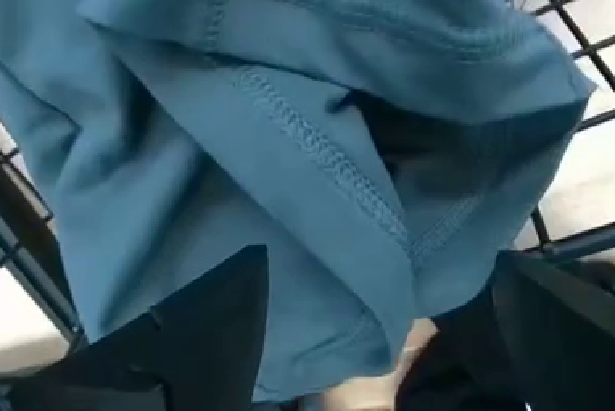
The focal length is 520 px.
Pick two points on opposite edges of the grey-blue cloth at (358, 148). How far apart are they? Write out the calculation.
Physical size ~ 14.8 cm
Opposite edges: (20, 148), (565, 148)
Apparent size = 565 - 20 = 545 px
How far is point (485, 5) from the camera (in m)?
0.115
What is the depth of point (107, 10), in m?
0.105
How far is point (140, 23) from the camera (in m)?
0.108
